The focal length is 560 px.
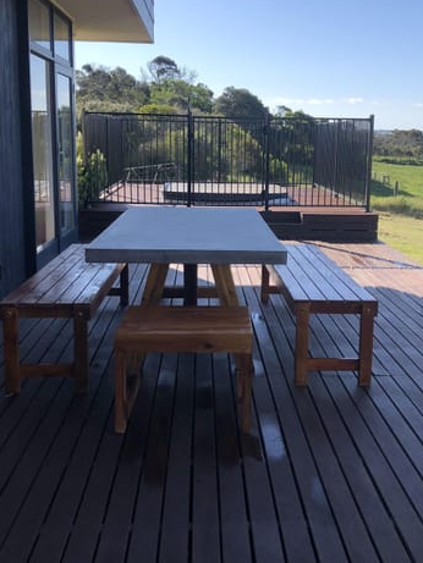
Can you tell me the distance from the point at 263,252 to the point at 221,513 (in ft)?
3.29

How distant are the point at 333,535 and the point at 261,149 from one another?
9.16 metres

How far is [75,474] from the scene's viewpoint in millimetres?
2059

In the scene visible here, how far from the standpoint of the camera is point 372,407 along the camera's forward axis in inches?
102

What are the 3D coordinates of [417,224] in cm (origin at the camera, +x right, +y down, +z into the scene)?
(558, -156, 1484)

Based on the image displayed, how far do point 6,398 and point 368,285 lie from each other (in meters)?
3.26

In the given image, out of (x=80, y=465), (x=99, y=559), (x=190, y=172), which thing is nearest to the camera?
(x=99, y=559)

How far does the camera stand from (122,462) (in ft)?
7.02

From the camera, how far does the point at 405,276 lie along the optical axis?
5247 mm

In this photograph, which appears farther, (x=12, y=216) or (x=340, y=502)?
(x=12, y=216)

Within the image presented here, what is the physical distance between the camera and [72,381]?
2899mm

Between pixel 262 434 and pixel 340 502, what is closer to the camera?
pixel 340 502

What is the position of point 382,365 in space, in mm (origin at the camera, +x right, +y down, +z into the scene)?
(944, 464, 3096)

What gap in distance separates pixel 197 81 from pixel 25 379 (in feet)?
94.5

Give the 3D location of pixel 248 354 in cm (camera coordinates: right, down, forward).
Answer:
(16, 30, 235)

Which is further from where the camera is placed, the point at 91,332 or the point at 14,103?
the point at 14,103

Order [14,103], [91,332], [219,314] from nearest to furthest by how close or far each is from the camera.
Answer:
1. [219,314]
2. [91,332]
3. [14,103]

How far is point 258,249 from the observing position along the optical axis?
2.36 m

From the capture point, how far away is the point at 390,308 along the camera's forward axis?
419 centimetres

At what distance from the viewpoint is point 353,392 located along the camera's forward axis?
2.76 metres

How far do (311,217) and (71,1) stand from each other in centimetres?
377

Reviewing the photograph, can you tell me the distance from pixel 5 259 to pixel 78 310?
70.7 inches

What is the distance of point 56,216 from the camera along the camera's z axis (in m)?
5.56
